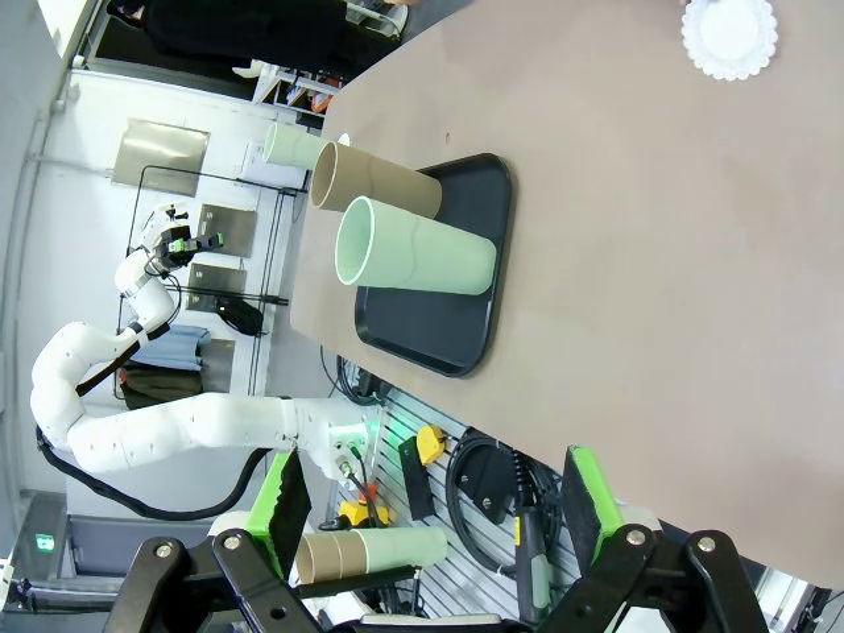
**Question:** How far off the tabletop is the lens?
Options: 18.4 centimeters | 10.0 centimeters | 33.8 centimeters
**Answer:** 33.8 centimeters

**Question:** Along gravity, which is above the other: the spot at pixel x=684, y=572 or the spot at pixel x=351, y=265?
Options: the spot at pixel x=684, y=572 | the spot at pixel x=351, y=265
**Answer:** the spot at pixel x=684, y=572

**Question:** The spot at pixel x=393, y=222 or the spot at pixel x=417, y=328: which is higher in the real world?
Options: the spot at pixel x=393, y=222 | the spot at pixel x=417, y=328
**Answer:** the spot at pixel x=393, y=222

